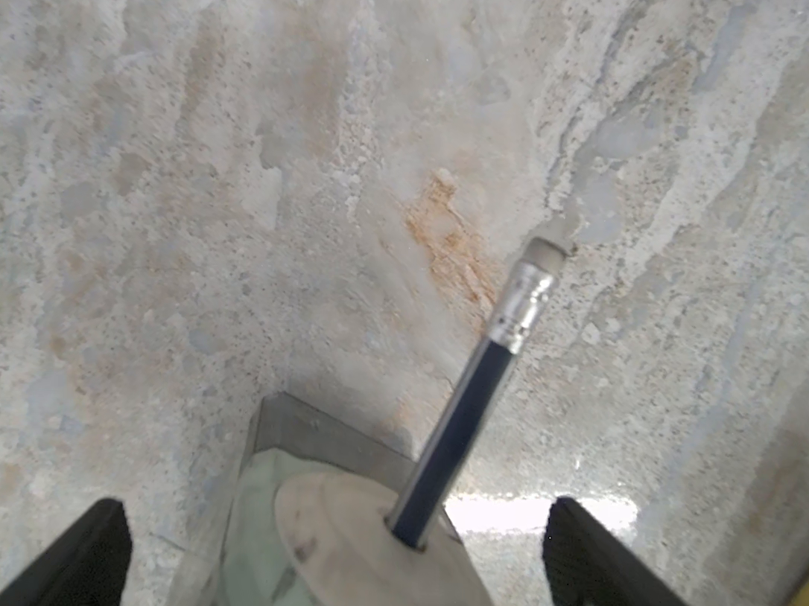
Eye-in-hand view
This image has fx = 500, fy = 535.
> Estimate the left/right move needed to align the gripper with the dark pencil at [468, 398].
Right by 0.023 m.
